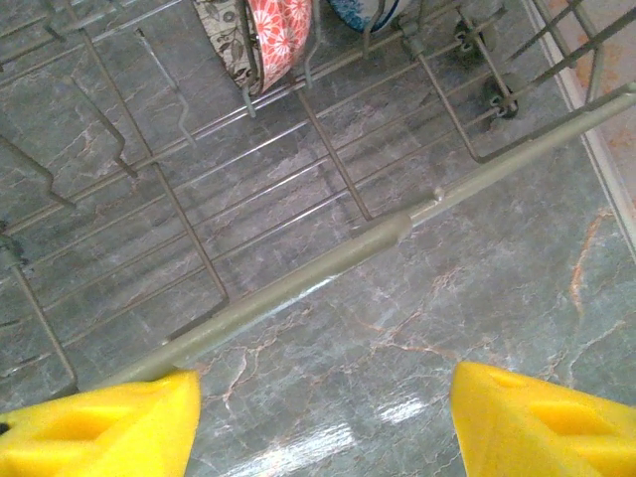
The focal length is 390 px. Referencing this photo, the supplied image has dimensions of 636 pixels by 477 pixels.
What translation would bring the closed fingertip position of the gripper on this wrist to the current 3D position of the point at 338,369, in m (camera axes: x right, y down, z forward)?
(0.012, 0.065, 0.196)

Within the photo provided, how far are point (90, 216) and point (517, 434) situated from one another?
30.4cm

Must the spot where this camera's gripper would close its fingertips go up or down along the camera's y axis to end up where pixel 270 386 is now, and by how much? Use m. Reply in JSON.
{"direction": "down", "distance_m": 0.076}

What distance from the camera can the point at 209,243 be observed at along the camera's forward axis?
28.9 cm

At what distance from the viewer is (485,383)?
0.254ft

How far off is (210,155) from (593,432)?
0.278 meters

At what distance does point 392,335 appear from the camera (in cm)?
29.3

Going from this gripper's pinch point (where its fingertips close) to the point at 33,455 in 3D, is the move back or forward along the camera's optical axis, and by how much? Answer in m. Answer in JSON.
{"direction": "back", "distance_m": 0.036}

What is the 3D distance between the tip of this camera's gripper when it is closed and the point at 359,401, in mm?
217

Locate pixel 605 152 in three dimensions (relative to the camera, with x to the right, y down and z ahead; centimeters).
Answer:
(26.6, -7.8, 36.0)

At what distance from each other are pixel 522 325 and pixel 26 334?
0.369 metres

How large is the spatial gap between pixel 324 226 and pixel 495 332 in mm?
155

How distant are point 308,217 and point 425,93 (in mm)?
135

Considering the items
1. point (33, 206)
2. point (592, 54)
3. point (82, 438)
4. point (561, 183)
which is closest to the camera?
point (82, 438)

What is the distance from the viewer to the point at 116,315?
0.923 ft

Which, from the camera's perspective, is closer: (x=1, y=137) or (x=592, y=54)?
(x=1, y=137)

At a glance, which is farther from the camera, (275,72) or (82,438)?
(275,72)

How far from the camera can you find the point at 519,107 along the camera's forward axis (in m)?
0.310

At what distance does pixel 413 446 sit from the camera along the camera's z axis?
0.289m

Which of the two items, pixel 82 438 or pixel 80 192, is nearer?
pixel 82 438

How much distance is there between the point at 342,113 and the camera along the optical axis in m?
0.301

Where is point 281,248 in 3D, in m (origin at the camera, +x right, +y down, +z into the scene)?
(-0.030, 0.010, 0.292)

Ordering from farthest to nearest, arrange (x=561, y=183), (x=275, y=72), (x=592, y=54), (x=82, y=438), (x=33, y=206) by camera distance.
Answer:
(x=592, y=54) → (x=561, y=183) → (x=33, y=206) → (x=275, y=72) → (x=82, y=438)

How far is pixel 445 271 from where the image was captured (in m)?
0.299

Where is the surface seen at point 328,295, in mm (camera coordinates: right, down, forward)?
(5, 45, 292)

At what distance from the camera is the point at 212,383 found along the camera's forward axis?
0.283 meters

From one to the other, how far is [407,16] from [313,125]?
115 mm
